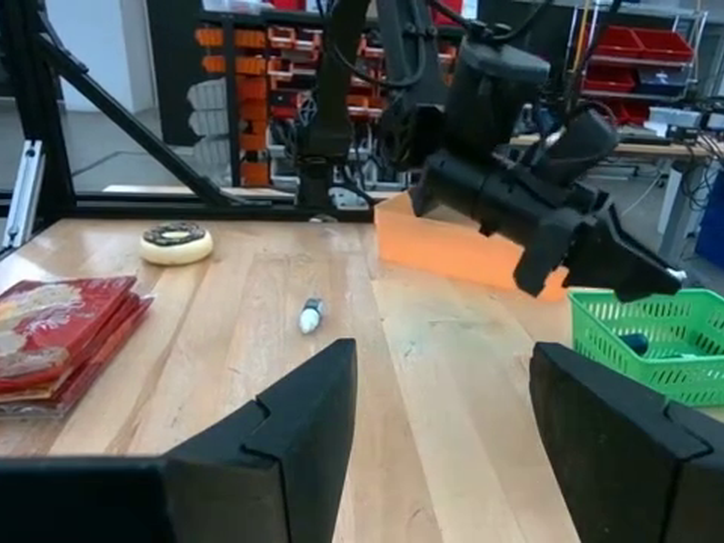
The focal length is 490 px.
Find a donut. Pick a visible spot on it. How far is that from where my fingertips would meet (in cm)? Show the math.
Where the fingertips would meet: pixel (442, 356), depth ≈ 10.9 cm
Donut: pixel (175, 242), depth ≈ 59.0 cm
Forward = object depth - fingertip depth = 59.0 - 10.9 = 48.1 cm
Right of the fingertips ≈ -27.7 cm
Down from the fingertips ≈ -5.6 cm
Distance = √(forward² + right² + down²) = √(48.1² + (-27.7)² + (-5.6)²) = 55.8 cm
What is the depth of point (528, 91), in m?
0.347
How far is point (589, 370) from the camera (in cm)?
8.6
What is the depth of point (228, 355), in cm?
42.2
